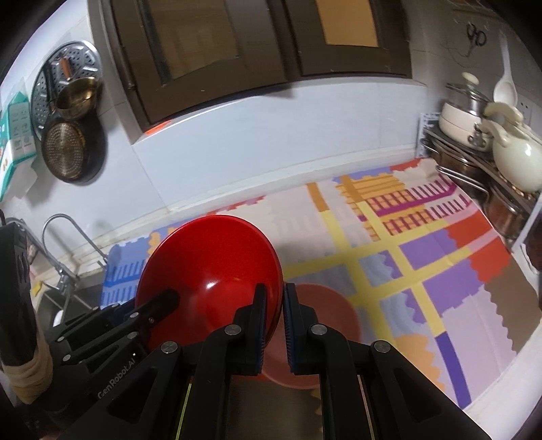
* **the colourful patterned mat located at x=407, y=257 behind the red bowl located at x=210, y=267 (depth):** 0.137 m
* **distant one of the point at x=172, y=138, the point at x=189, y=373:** the point at x=172, y=138
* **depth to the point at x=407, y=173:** 0.455 m
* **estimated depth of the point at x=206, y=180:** 0.451 m
